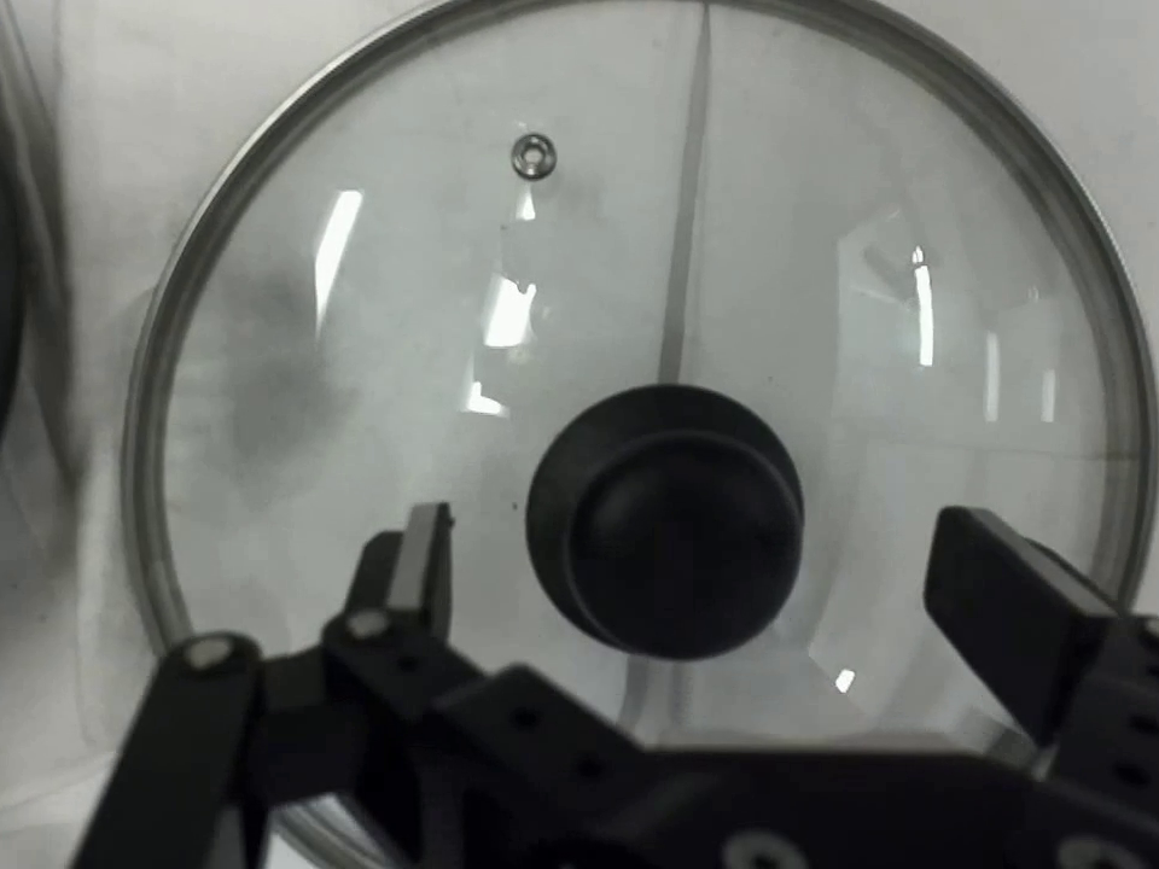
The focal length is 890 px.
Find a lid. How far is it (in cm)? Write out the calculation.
Position in the image: (581, 203)
Edges: (142, 347), (1151, 387)
Apparent size = √((1151 − 142)² + (387 − 347)²) = 1010 px
Physical size ≈ 23.7 cm
Distance from the camera = focal length × physical size / apparent size = 890 × 23.7 / 1010 = 20.9 cm
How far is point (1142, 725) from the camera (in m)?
0.092
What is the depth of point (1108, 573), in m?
0.216
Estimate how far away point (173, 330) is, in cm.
21.0
